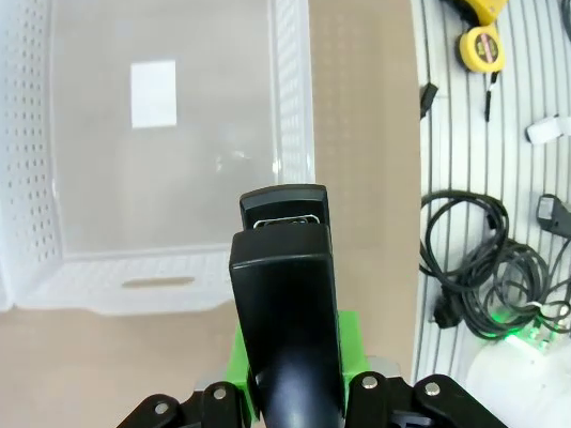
1. How far is the surface at (125, 216) located from the surface at (89, 0)?
18.4 cm
2. which one is more distant the surface at (125, 216) or the surface at (461, 379)
The surface at (461, 379)
3. Can you tell me which is farther away, the surface at (16, 385) or the surface at (89, 0)?
The surface at (16, 385)
4. Can you tell how far the surface at (104, 241) is from the camera?
29.1 cm
5. Work out how far the surface at (205, 51) is from the camera's viewpoint.
27.9 cm
6. What's the spatial distance between the surface at (461, 379) and the surface at (104, 241)?
53.7 cm
7. How far into the scene is the surface at (262, 122), counting from the camera?
29.5 cm
